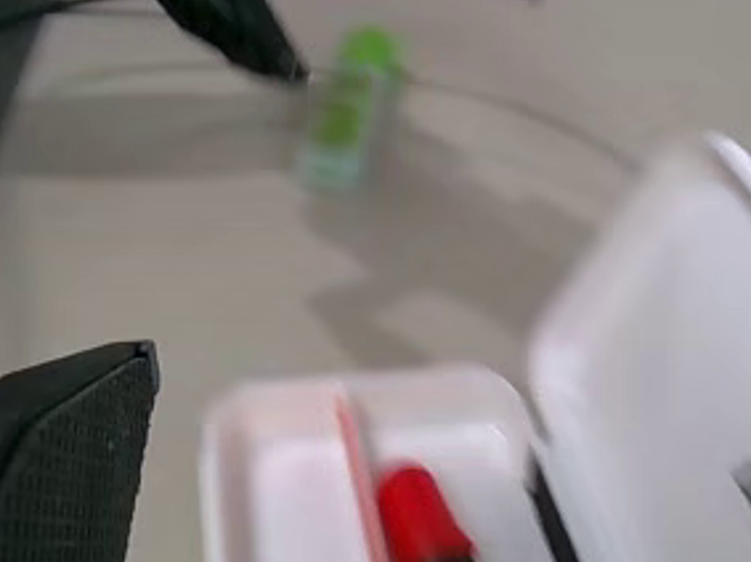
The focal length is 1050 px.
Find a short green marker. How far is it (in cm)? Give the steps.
Pixel: (348, 107)
Edge pixels: (319, 97), (380, 124)
Apparent size = sqrt((380 - 319)**2 + (124 - 97)**2) = 67 px
Actual size ~ 2.8 cm
Depth = focal length * actual size / apparent size = 1050 * 2.8 / 67 = 43.9 cm
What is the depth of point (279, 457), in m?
0.286
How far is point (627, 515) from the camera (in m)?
0.254
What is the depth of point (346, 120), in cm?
41.2
